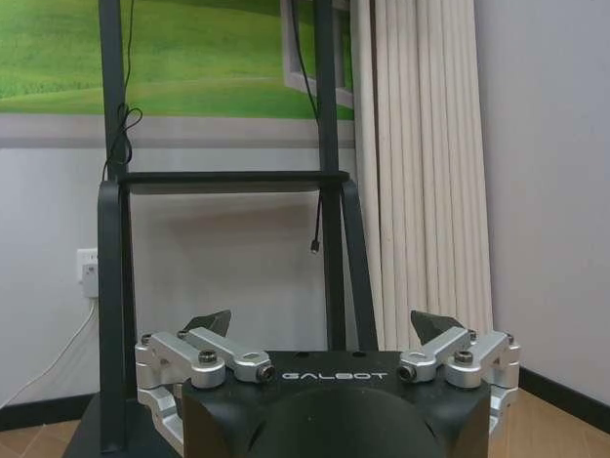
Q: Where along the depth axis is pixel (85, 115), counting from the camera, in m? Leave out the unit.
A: 0.945
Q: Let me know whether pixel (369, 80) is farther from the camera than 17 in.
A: Yes.
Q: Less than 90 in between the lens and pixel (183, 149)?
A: Yes.
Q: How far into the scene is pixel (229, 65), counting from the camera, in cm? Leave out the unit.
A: 103.5
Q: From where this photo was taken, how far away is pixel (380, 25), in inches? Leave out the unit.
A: 39.4
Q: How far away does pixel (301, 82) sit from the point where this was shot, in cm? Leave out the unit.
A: 108.9
